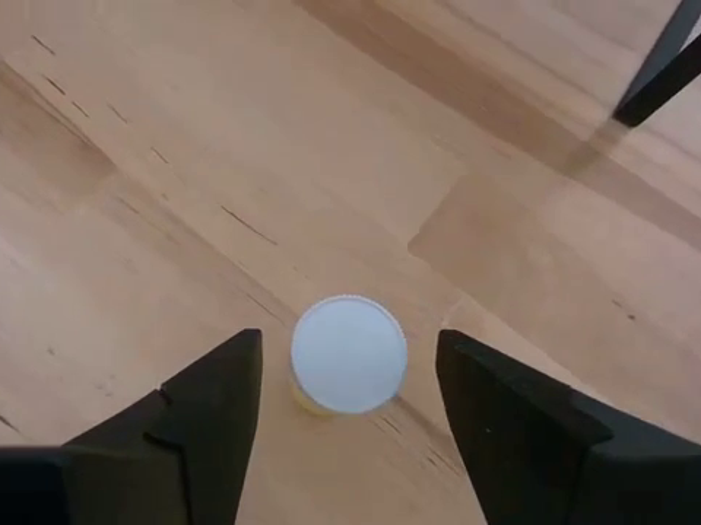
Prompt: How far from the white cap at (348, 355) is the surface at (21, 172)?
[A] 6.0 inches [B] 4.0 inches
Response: A

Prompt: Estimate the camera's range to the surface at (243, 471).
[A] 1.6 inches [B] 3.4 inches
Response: B

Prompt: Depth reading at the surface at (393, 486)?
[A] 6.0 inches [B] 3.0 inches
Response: A

